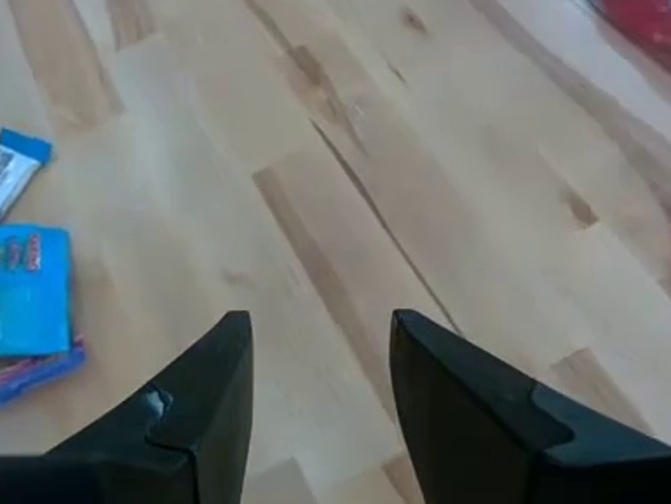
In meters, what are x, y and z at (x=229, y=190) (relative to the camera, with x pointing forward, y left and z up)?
(0.294, 0.056, 0.032)

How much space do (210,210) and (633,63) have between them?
0.768 ft

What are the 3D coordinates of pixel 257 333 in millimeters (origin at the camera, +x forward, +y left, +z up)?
(262, 37, -38)

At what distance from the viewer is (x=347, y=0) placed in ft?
1.128

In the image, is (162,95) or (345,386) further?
(162,95)

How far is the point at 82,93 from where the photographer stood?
329 millimetres

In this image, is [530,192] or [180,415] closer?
[180,415]

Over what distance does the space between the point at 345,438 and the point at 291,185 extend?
0.416 ft

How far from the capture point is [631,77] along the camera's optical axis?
306 millimetres

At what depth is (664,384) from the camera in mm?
243

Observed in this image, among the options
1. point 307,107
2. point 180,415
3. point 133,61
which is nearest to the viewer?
point 180,415

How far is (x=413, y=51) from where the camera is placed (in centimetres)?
32.3

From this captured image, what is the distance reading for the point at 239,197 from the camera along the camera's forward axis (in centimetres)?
29.2

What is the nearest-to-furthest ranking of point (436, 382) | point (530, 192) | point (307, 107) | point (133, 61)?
1. point (436, 382)
2. point (530, 192)
3. point (307, 107)
4. point (133, 61)

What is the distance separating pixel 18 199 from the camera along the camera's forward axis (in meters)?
0.300

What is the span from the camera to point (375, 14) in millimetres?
337

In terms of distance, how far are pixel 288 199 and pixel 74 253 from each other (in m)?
0.115

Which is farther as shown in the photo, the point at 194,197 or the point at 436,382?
the point at 194,197

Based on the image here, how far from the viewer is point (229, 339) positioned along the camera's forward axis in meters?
0.088

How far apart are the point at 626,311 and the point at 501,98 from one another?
0.405 ft

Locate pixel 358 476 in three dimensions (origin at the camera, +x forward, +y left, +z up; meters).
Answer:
(0.235, -0.009, -0.092)

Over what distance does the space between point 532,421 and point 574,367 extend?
0.197 metres

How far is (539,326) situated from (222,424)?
0.701 feet
